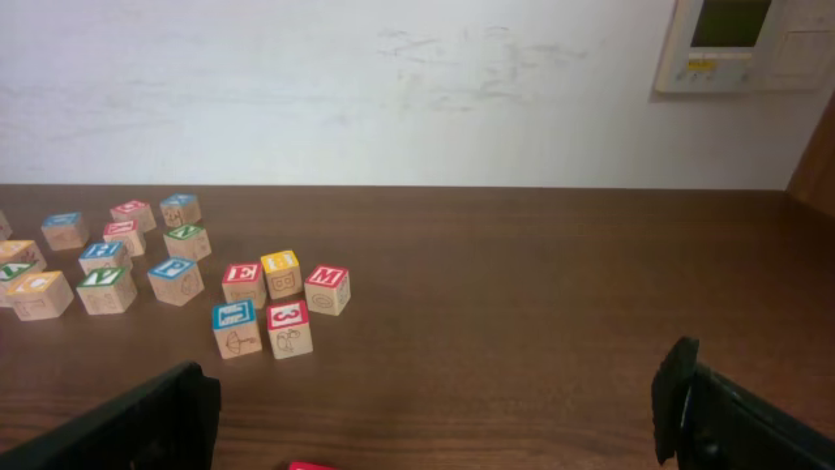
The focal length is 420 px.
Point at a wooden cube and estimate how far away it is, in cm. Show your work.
Pixel: (236, 333)
Edge pixels: (230, 304), (241, 354)
Size in pixels = √((241 − 230)² + (354 − 304)²) = 51 px
Actual size ≈ 4.0 cm
Distance = focal length × actual size / size in pixels = 420 × 4.0 / 51 = 32.9 cm
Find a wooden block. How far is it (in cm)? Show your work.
Pixel: (329, 282)
Edge pixels: (328, 266), (328, 313)
Size in pixels = 313 − 266 = 47 px
Actual size ≈ 4.1 cm
Distance = focal length × actual size / size in pixels = 420 × 4.1 / 47 = 36.6 cm
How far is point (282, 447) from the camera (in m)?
0.27
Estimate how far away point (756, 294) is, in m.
0.41
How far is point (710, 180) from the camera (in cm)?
62.4
